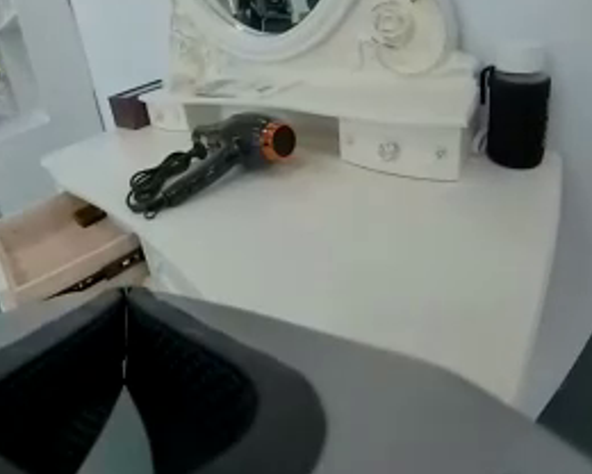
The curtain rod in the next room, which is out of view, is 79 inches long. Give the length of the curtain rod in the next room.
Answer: The curtain rod is 79 inches long.
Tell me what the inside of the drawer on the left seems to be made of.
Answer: It seems to be made of light-coloured wood.
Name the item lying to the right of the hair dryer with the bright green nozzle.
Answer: The nozzle is orange, not green.
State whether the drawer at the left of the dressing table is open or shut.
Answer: The drawer at the left is open.
Is the spot at (x=235, y=174) further away from the camera than the spot at (x=28, y=105)? (yes/no)
Answer: no
Which would the camera see as farther away: the hair dryer seen at (x=235, y=144) or the spot at (x=162, y=44)? Answer in a sentence.
Answer: That would be the spot at (x=162, y=44).
